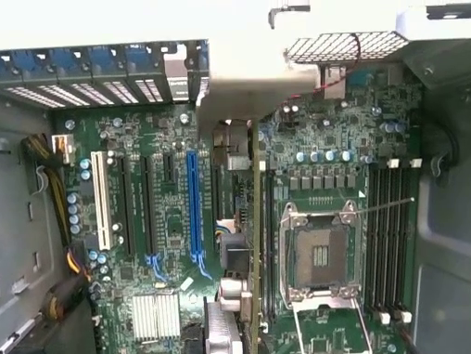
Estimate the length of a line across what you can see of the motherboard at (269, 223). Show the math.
Actual span: about 31.9 cm
Edge pixels: (70, 223), (414, 223)
Span in the image = 414 - 70 = 344 px
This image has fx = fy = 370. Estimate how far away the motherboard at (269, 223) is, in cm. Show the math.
Distance = focal length * actual span / span in the image = 370 * 31.9 / 344 = 34.3 cm
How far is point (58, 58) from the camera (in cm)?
19.9
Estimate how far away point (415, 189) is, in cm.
33.4
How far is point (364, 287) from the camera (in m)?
0.351
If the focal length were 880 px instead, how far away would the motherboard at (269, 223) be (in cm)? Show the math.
Distance = focal length * actual span / span in the image = 880 * 31.9 / 344 = 81.6 cm
